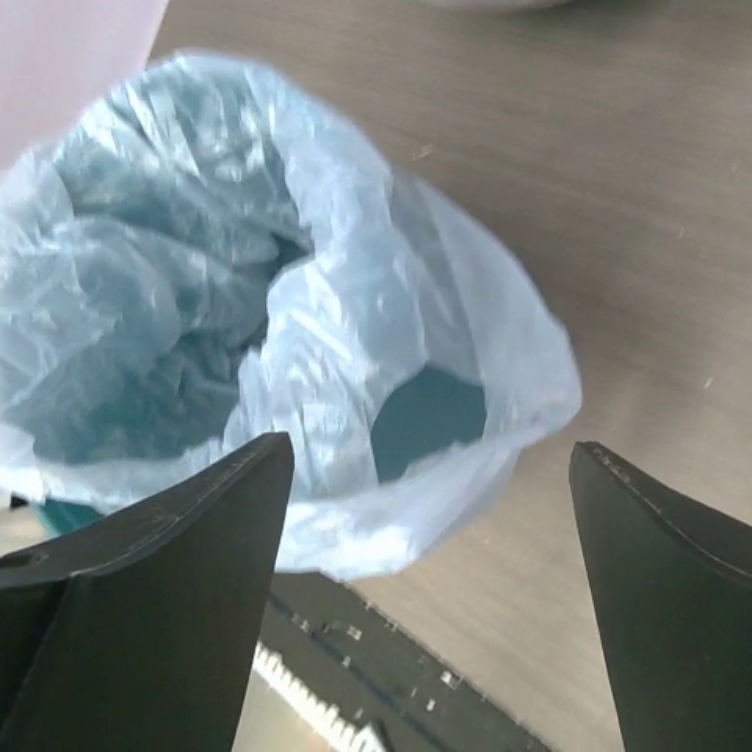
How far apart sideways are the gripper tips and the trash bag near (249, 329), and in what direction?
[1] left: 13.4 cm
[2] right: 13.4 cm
1
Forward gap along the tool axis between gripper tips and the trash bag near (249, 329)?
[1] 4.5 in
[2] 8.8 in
2
